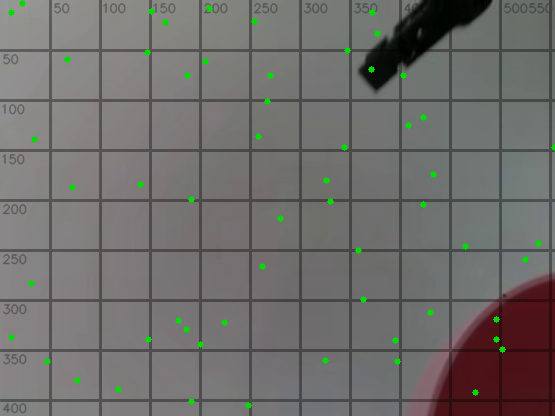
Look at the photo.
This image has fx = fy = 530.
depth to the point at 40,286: 40.3 centimeters
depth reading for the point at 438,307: 47.1 centimeters
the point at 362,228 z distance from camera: 47.7 centimeters
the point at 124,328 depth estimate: 40.8 centimeters
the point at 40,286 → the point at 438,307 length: 33.0 centimeters
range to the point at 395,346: 44.4 centimeters
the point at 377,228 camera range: 48.1 centimeters
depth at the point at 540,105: 58.7 centimeters
